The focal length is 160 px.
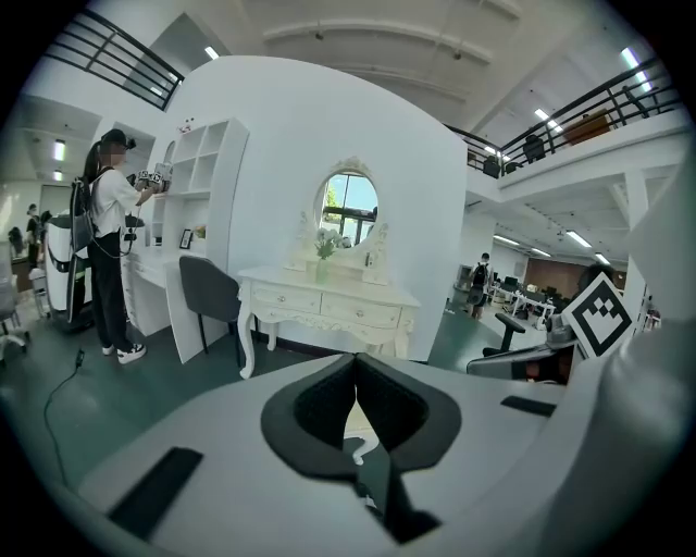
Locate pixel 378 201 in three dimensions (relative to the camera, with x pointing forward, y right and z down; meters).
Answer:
(1.074, 0.207, -0.520)

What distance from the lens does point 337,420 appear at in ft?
0.264

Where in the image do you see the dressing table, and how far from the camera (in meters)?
[325,304], 0.809 meters

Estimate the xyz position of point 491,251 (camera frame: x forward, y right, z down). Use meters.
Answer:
(3.533, 3.759, -0.651)

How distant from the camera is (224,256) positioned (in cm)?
120.3

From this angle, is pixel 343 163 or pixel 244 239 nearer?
pixel 343 163

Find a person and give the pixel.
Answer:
(109,249)

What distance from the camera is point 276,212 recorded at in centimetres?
114.5

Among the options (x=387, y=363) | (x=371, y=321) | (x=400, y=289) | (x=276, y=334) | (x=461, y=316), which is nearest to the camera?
(x=387, y=363)

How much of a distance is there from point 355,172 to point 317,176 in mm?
279

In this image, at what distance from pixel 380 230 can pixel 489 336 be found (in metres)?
2.639

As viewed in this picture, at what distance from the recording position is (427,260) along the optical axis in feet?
3.775

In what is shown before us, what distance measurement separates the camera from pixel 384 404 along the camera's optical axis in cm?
7.6

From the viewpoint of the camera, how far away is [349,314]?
0.797m

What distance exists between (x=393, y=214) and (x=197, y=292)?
1387 mm

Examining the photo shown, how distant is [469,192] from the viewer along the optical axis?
2.551 meters

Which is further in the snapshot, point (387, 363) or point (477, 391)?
point (387, 363)

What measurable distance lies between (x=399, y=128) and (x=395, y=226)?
79.4 cm

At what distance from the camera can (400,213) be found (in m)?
1.098
